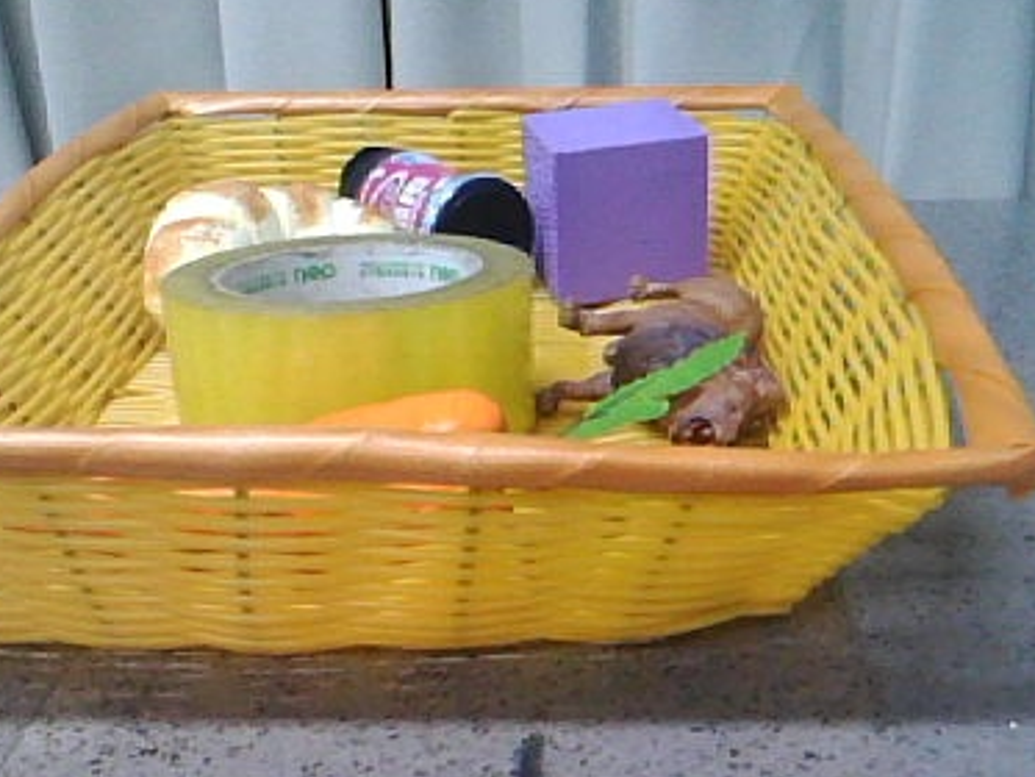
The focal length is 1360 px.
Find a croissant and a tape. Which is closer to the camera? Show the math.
Croissant: at (228, 212), depth ≈ 49.4 cm
Tape: at (284, 334), depth ≈ 36.3 cm
Compare the depths: 36.3 < 49.4
Answer: tape
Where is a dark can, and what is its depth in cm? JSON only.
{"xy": [414, 190], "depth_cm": 52.8}
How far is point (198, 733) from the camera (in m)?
0.29
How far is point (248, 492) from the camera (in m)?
0.27
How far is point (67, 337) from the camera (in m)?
0.46
